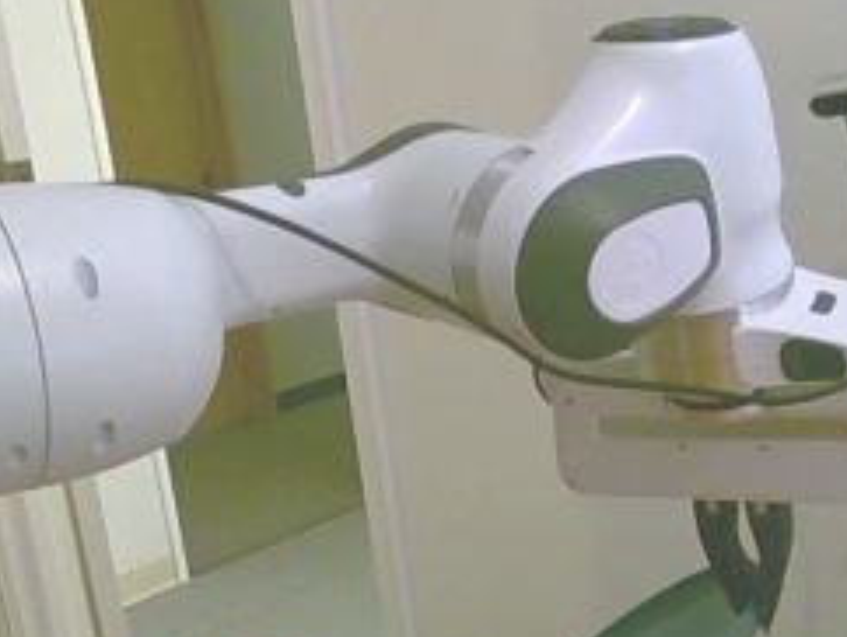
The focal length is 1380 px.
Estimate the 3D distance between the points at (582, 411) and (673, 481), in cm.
6.3
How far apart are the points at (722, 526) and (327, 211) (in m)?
0.285
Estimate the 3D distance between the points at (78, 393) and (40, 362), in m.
0.017
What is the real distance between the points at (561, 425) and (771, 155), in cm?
19.5
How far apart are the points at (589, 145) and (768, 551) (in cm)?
27.3
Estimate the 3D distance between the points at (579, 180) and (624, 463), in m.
0.219
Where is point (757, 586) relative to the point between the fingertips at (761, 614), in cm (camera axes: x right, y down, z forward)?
-0.8, -1.8, -2.4
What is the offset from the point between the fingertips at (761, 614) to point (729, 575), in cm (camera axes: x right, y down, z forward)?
-2.2, -2.4, -1.9
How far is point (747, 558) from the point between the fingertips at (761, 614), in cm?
4.3
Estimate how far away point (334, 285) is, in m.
0.657
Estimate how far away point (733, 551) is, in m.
0.771
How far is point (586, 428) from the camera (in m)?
0.761
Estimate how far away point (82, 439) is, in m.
0.473
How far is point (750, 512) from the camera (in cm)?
75.1
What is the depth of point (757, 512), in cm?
74.9
